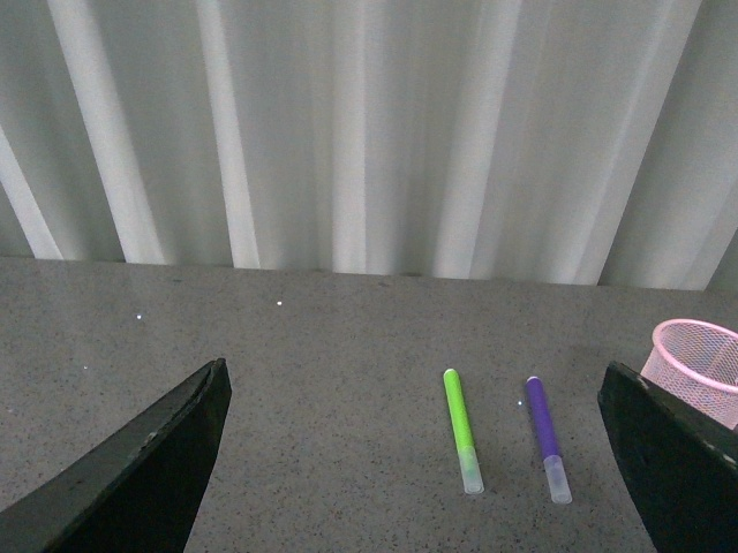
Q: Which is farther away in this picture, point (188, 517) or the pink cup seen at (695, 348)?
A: the pink cup seen at (695, 348)
